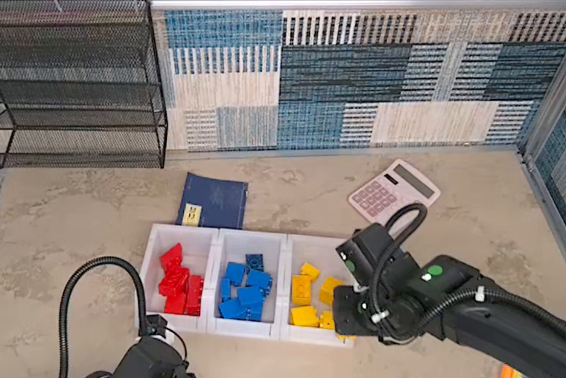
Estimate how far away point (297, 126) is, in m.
1.223
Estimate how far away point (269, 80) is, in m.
1.135
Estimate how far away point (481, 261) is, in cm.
106.1
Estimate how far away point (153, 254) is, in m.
0.988
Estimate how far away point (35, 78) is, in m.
1.110
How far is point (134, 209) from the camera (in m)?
1.142
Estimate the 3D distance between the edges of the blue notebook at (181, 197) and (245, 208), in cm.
13.0
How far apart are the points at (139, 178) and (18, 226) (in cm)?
25.8
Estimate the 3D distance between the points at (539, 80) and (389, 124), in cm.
30.1
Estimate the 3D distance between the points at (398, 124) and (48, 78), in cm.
73.6
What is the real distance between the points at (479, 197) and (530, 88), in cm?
24.5
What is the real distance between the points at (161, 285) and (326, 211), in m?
0.375
